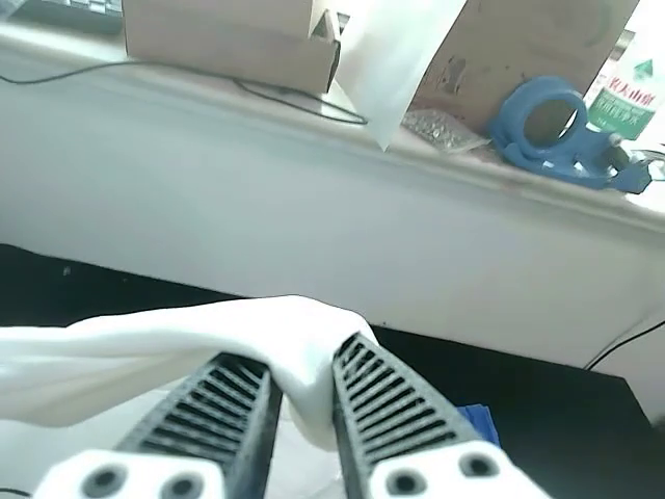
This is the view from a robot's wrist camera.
depth at the blue tape dispenser at (561, 130) - 0.49 m
the point at (413, 390) or the point at (269, 89) in front - the point at (413, 390)
closer: the white wall at (312, 208) or the point at (244, 74) - the point at (244, 74)
the point at (27, 95) camera depth - 0.45 m
camera depth of the point at (107, 251) - 0.57 m
